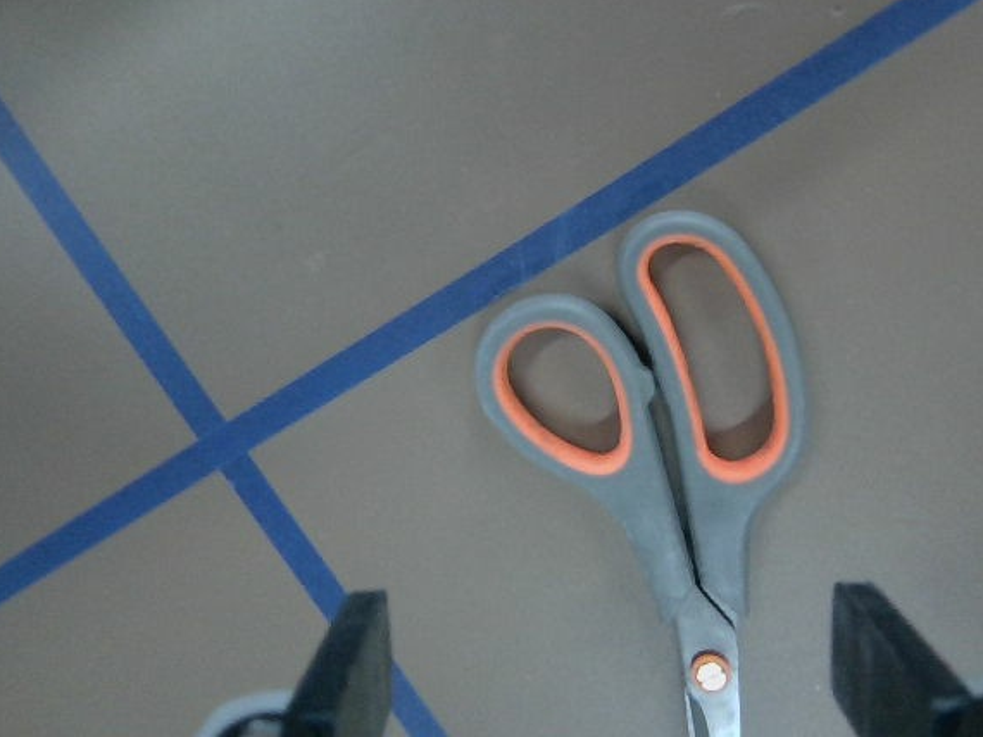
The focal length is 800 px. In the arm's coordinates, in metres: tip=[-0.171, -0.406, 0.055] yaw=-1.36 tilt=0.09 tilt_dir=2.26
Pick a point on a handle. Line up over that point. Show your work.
Handle: pixel (721, 511)
Going straight down, the gripper lands at: (610, 510)
Error right in the image ≈ 0.029 m
Error up in the image ≈ 0.000 m
Image right, in the arm's axes = (cos(yaw), sin(yaw)) = (cos(-1.36), sin(-1.36)) = (0.209, -0.978)
Image up, in the arm's axes = (-sin(yaw), cos(yaw)) = (0.978, 0.209)
Move = error right · image right + error up · image up = 0.029 · (0.209, -0.978) + 0.000 · (0.978, 0.209) = (0.006, -0.028) m
Target = tip + move = (-0.171, -0.406) + (0.006, -0.028) = (-0.165, -0.434) m
Distance to move = √(0.006² + (-0.028)²) = 0.029 m
Lined up to begin with (within 0.02 m)? 0.029 ≥ 0.02, so no
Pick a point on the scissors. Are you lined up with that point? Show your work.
Scissors: pixel (699, 589)
Going straight down, the gripper lands at: (610, 510)
Error right in the image ≈ 0.024 m
Error up in the image ≈ -0.023 m
Image right, in the arm's axes = (cos(yaw), sin(yaw)) = (cos(-1.36), sin(-1.36)) = (0.209, -0.978)
Image up, in the arm's axes = (-sin(yaw), cos(yaw)) = (0.978, 0.209)
Move = error right · image right + error up · image up = 0.024 · (0.209, -0.978) + (-0.023) · (0.978, 0.209) = (-0.017, -0.028) m
Target = tip + move = (-0.171, -0.406) + (-0.017, -0.028) = (-0.188, -0.434) m
Distance to move = √((-0.017)² + (-0.028)²) = 0.033 m
Lined up (within 0.02 m)? 0.033 ≥ 0.02, so no
